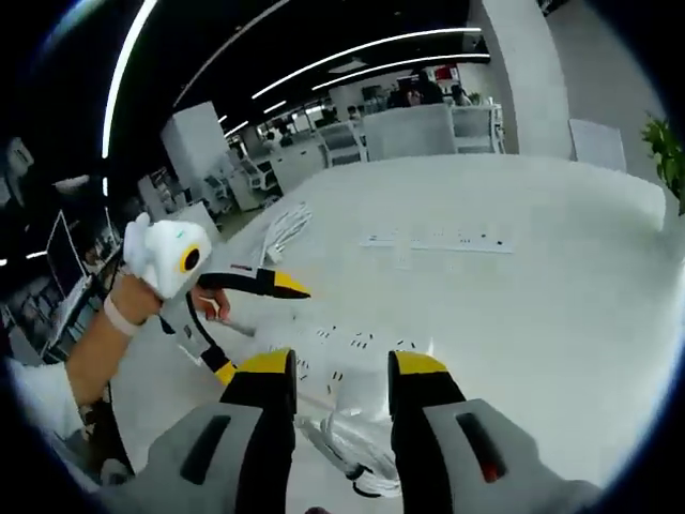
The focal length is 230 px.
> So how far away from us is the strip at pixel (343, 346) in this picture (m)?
0.249 m or so.
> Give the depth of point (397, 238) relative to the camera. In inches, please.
Its depth is about 15.4 in.
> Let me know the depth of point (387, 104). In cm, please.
Maybe 390.1 cm.
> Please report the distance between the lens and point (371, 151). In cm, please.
Roughly 108.3 cm from the viewpoint.
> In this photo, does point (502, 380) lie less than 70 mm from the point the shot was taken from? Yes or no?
No
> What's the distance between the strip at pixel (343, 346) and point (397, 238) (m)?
Straight line: 0.220 m.
